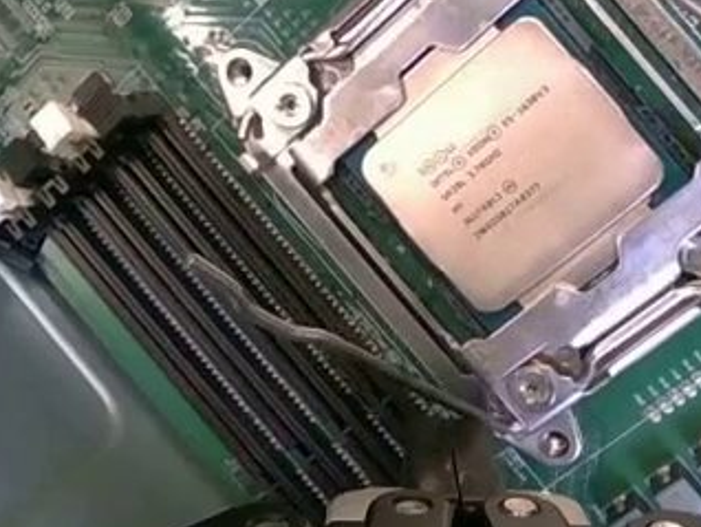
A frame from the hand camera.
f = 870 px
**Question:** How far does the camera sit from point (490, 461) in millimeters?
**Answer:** 136 millimetres

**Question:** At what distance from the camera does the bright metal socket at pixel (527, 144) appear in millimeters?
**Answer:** 150 millimetres

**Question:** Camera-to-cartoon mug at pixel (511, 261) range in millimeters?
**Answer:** Not found

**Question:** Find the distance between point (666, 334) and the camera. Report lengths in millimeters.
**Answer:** 155 millimetres

